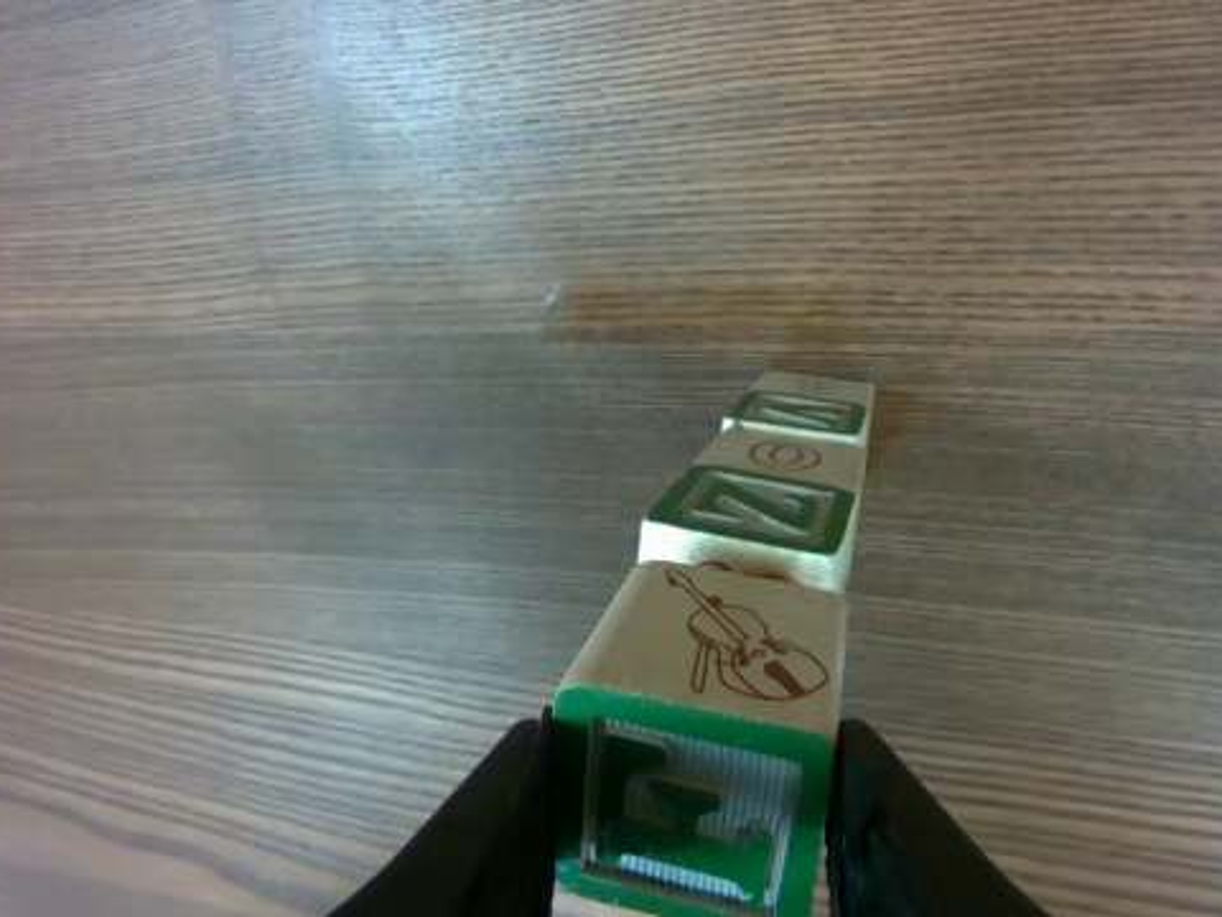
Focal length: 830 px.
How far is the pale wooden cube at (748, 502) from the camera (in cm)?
13.9
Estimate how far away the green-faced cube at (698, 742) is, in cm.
8.8
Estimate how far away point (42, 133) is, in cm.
28.3
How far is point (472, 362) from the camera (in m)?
0.26
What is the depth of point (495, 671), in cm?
29.5
